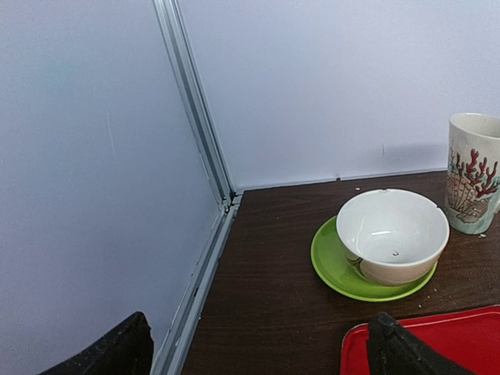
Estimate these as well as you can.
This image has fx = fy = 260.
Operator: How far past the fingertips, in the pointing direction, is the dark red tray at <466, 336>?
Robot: 1.5in
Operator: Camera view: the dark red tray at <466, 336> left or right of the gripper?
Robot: right
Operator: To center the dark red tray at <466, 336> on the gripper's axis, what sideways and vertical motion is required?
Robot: right: 7.7in, down: 4.1in
